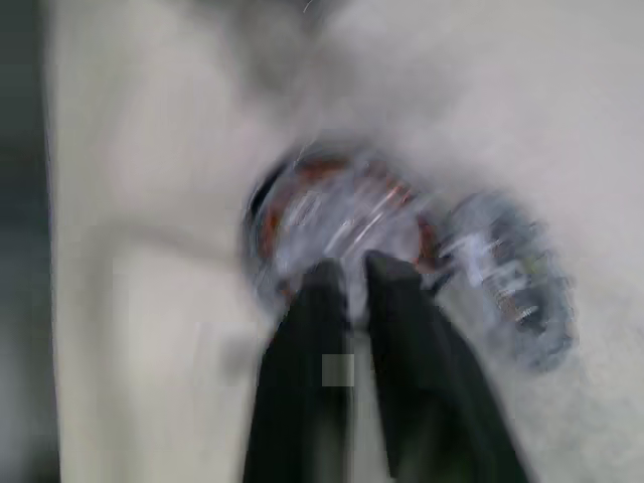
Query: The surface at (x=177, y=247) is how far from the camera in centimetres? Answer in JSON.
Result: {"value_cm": 16.6}
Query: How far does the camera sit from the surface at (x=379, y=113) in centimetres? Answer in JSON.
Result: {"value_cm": 22.8}
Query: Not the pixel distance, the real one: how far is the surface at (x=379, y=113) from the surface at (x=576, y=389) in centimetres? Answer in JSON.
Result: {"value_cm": 17.4}
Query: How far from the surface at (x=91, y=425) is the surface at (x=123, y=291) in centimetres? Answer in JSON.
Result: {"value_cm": 4.8}
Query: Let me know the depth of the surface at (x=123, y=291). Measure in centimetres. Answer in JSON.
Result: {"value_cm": 15.5}
